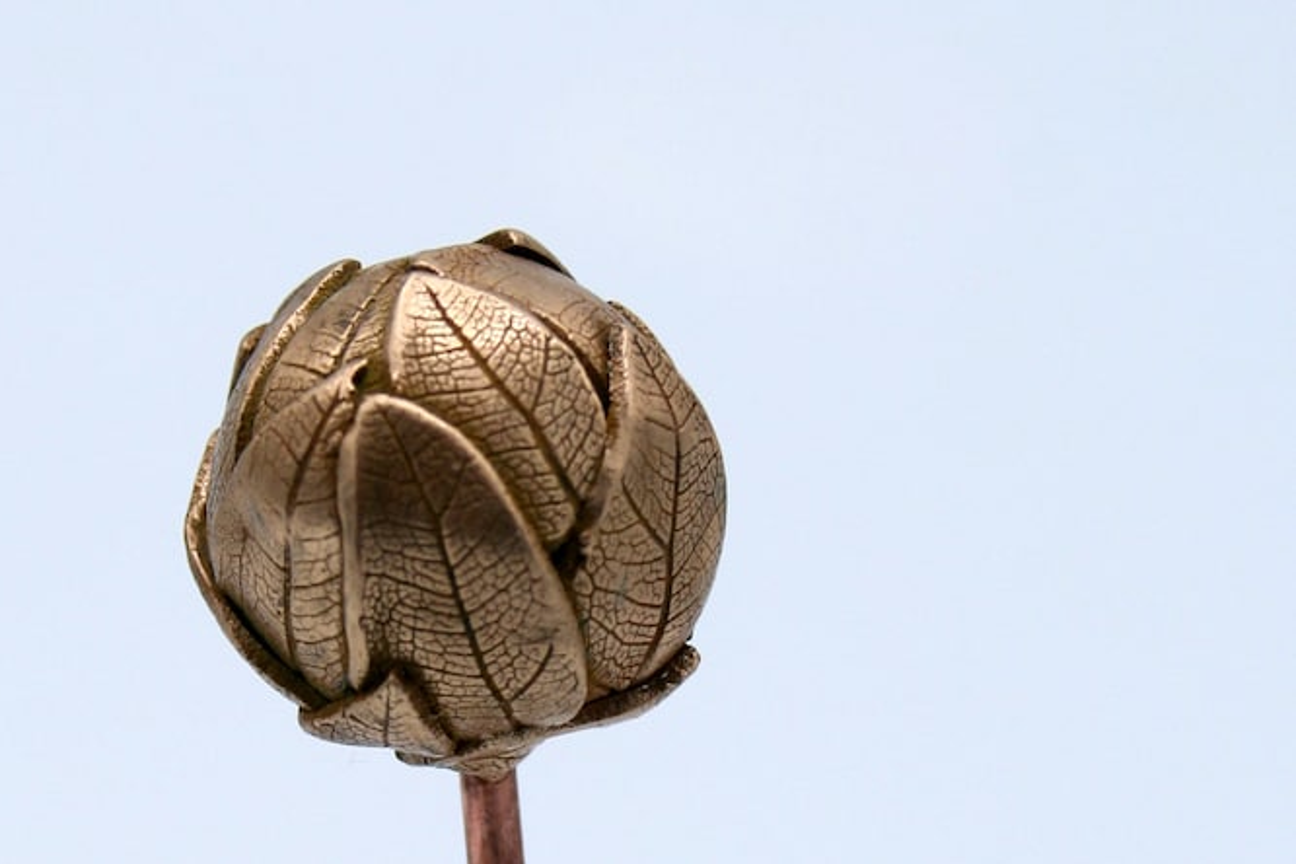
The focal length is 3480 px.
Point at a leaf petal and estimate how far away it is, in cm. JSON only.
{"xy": [650, 516], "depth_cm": 34.8}
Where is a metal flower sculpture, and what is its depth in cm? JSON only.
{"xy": [460, 504], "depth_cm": 33.8}
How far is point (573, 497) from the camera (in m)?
0.343
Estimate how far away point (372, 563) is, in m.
0.342
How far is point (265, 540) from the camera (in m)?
0.347
